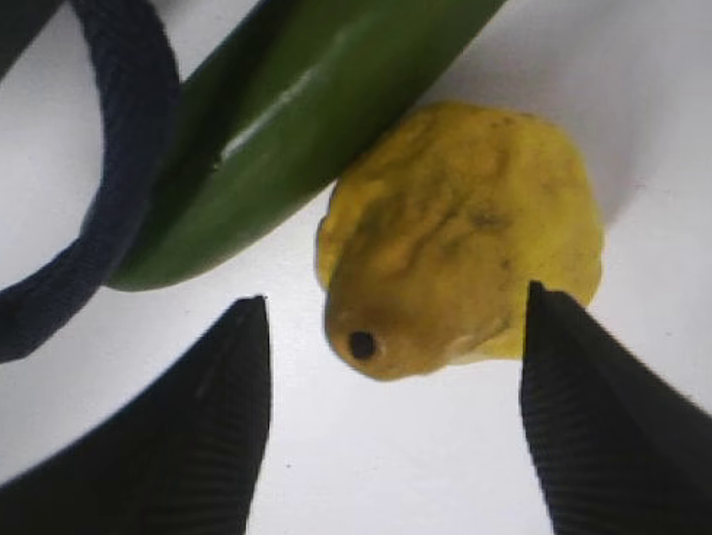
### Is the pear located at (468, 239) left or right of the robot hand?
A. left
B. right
B

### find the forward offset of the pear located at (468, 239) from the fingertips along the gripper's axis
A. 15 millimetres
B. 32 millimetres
B

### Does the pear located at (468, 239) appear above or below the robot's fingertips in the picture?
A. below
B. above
B

